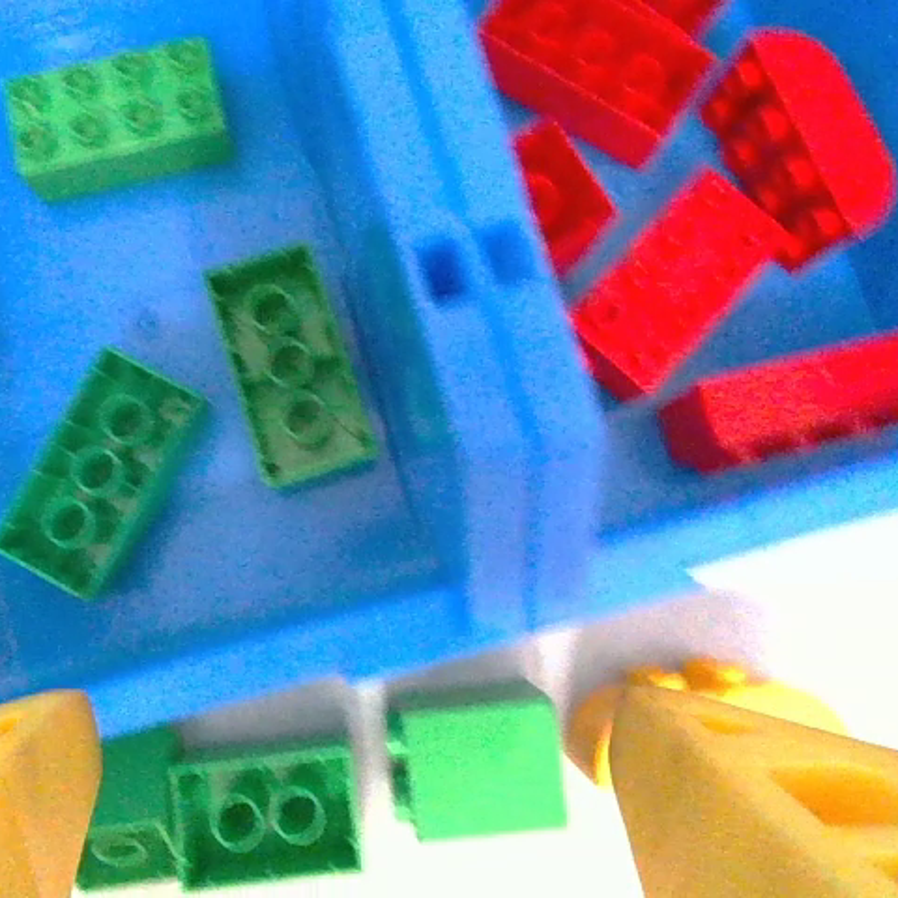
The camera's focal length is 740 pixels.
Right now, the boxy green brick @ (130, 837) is 13.2cm from the gripper tips.
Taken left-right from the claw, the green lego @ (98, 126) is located 7.4cm to the left.
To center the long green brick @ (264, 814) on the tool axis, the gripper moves 2.2cm to the left and 9.9cm down.
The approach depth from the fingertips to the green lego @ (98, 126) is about 17.0cm.
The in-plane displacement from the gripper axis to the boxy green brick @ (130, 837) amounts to 5.8cm to the left and 10.3cm down.
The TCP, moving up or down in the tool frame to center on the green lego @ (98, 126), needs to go 6.4cm up.
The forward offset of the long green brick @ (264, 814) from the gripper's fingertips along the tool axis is 6.4cm.
